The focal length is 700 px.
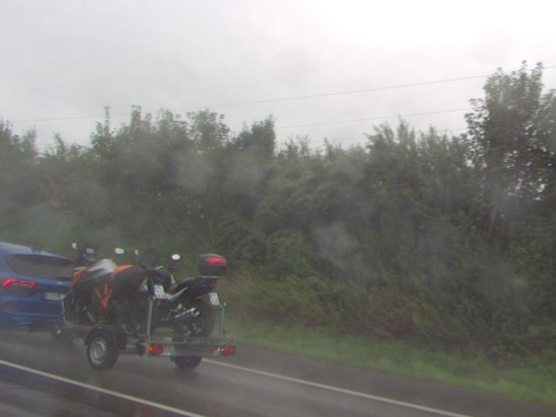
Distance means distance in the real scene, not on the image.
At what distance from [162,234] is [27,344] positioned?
15.8 meters

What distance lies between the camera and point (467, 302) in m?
18.3

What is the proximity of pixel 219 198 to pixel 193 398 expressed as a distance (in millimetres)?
19386

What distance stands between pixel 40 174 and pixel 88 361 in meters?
28.5

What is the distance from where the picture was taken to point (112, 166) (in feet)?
109

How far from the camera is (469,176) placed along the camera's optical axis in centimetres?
2310

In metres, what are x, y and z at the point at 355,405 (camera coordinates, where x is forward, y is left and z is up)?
(9.46, -1.05, -2.59)

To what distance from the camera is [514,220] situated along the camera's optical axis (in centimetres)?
2163

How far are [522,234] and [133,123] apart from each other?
63.8 feet

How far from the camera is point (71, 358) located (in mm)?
10830

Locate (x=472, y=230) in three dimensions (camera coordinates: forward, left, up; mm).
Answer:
(21921, -6205, -642)

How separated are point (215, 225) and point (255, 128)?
4311 mm

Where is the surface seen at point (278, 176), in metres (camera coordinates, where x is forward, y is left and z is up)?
(26.79, -0.07, 1.12)

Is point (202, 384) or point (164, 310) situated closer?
point (202, 384)

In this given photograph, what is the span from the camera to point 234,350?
31.6 feet

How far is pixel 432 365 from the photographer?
15729 millimetres

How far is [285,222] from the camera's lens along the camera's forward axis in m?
26.1

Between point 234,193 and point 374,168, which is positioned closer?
point 374,168

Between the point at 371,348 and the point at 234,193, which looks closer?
the point at 371,348

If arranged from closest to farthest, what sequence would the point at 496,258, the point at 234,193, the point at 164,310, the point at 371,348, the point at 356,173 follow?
the point at 164,310 → the point at 371,348 → the point at 496,258 → the point at 356,173 → the point at 234,193

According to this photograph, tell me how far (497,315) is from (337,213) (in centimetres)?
819

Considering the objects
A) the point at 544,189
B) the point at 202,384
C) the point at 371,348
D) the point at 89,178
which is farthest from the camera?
the point at 89,178

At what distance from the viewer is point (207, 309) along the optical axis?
9.30 meters
